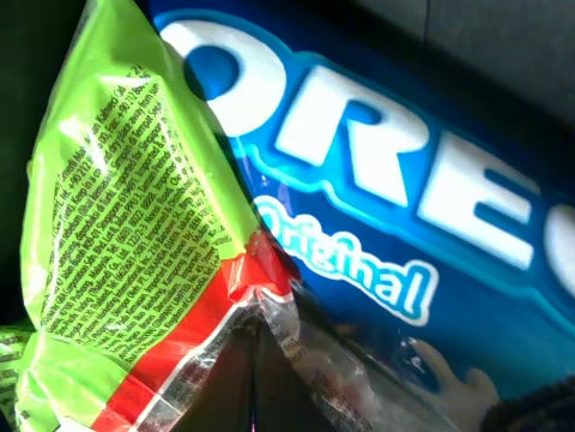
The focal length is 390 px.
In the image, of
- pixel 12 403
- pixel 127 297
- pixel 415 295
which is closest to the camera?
pixel 415 295

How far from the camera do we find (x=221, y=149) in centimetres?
6.5

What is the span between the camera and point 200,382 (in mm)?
85

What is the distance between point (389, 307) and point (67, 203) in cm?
6.1

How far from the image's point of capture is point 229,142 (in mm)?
63

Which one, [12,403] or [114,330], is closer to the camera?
[114,330]

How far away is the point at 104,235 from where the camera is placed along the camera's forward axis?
2.88 inches

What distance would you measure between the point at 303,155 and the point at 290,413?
40mm

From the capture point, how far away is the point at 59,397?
3.58 inches

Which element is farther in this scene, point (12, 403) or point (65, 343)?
point (12, 403)

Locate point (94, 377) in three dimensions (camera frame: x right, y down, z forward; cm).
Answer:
(-4.6, 3.9, 8.9)

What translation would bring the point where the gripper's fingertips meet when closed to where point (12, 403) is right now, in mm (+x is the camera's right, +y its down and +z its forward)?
(-73, 23, 15)

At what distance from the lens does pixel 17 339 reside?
0.105 m

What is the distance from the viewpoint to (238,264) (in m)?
0.073

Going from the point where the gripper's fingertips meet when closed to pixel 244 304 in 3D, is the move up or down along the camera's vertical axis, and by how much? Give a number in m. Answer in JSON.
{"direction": "up", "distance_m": 0.017}

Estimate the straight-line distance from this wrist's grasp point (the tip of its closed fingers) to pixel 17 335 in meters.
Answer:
0.070

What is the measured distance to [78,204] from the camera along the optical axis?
0.071 m

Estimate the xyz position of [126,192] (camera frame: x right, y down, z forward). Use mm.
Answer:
(-30, -4, 70)

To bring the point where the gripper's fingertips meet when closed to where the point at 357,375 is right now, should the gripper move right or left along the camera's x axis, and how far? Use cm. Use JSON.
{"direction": "right", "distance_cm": 2.2}

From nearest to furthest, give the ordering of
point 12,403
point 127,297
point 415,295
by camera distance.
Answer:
1. point 415,295
2. point 127,297
3. point 12,403

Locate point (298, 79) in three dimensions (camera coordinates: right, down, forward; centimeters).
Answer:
(0.2, -2.2, 6.2)

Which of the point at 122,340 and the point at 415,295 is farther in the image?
the point at 122,340

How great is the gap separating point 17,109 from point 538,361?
0.375 ft

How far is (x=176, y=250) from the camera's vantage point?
75 mm

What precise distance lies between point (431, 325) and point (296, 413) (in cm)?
2.4

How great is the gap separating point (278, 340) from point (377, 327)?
0.071 ft
